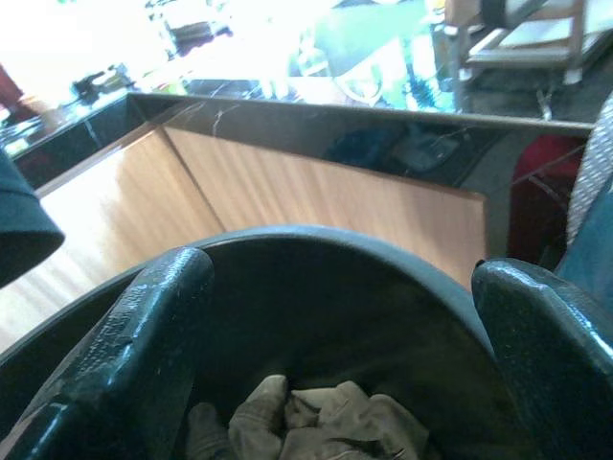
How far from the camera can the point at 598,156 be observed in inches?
11.21

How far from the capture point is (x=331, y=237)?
0.204 metres

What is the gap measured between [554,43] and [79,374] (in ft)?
1.532

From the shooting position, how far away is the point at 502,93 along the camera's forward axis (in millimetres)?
392

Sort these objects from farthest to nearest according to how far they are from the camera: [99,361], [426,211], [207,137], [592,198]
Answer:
[207,137], [426,211], [592,198], [99,361]

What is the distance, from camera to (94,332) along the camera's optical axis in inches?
2.54

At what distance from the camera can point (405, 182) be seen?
518 millimetres

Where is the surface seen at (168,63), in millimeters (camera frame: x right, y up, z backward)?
(-473, 564, -1303)

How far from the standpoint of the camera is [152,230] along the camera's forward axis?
1357 mm

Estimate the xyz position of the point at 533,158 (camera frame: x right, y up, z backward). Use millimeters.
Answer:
(207, 68, -360)

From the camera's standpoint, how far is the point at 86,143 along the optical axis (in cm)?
113.0

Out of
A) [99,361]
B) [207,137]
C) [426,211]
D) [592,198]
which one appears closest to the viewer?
[99,361]

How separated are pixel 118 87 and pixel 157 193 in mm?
364

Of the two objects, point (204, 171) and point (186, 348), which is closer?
point (186, 348)

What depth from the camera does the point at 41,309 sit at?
3.906 feet

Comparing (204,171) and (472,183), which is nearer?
(472,183)

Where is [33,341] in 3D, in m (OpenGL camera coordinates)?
(-0.168, -0.067, -0.238)

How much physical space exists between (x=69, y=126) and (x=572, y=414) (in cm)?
128.9

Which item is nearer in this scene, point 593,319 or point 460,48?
point 593,319

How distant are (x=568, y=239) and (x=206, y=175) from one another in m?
1.029

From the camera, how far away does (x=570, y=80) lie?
36.3cm

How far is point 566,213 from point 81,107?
1325mm

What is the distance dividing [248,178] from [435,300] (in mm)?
843
